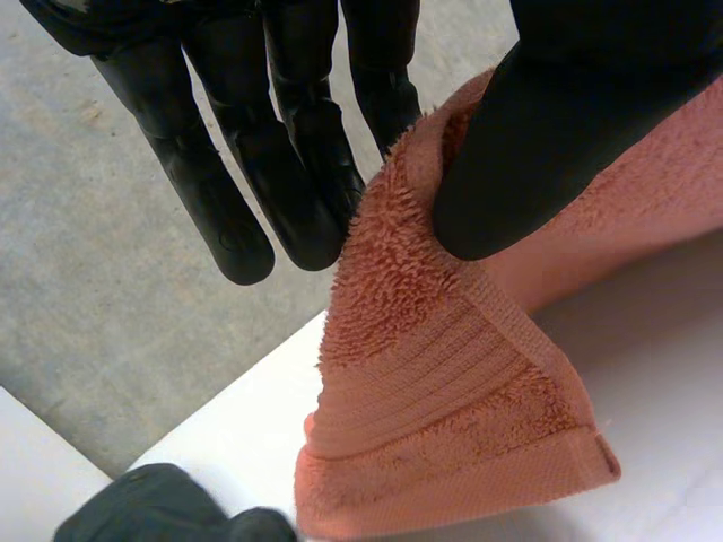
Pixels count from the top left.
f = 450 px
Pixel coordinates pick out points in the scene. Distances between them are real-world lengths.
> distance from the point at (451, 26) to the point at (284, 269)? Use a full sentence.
The point at (284, 269) lies at a distance from the point at (451, 26) of about 46.2 centimeters.
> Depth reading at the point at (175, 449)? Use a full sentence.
The estimated depth of the point at (175, 449) from the camera is 60.1 centimeters.
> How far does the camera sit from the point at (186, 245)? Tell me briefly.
The point at (186, 245) is at a depth of 63.2 centimeters.
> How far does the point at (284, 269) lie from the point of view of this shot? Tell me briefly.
The point at (284, 269) sits 68.0 centimeters from the camera.
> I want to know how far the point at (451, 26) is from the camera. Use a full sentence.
Looking through the camera, the point at (451, 26) is about 69.1 centimeters away.
